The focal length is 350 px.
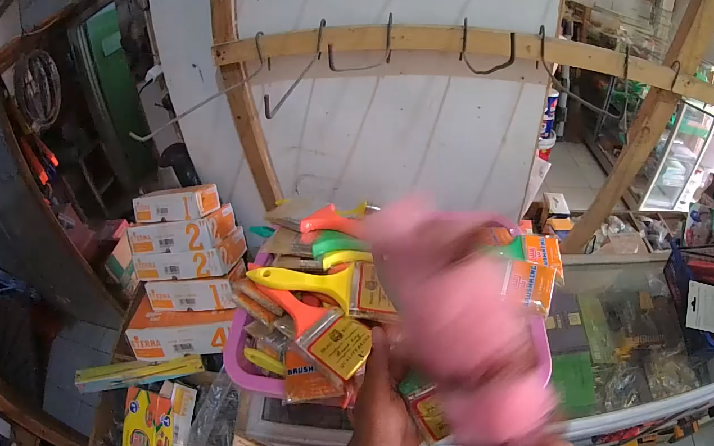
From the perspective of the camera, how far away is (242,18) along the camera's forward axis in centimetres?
47.4

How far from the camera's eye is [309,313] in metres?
0.38

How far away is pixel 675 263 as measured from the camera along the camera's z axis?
0.48m

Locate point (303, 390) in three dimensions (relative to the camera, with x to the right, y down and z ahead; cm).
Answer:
(-6.4, 17.4, 33.5)

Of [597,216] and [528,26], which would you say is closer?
[528,26]

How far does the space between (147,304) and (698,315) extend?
1.09 m

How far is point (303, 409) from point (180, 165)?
0.58 meters

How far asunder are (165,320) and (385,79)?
0.60 meters

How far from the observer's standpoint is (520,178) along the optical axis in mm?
581

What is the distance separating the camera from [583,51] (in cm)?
37.6

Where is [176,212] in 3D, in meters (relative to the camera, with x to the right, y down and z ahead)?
(-0.365, -0.025, 0.624)

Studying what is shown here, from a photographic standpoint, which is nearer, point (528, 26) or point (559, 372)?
point (528, 26)

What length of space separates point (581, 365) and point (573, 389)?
0.06 m

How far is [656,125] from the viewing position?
0.43 m

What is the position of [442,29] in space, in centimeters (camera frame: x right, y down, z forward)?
(10.3, -26.7, 40.9)

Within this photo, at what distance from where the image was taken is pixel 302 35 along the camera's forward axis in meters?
0.44

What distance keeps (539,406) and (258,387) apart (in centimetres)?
32.1

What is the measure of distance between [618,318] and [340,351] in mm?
705

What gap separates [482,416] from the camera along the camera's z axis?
0.22 metres

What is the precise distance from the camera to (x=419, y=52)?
1.489 ft
